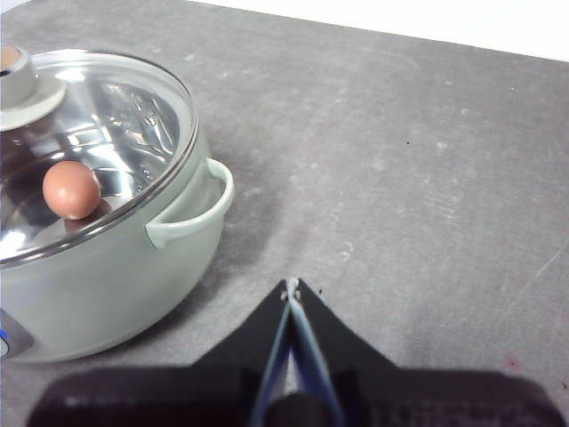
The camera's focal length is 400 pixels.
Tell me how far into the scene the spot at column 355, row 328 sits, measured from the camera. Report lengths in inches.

approximately 13.0 in

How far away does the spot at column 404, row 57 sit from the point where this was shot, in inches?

approximately 24.7 in

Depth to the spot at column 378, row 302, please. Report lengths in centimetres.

approximately 34.4 cm

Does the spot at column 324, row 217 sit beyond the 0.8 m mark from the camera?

nope

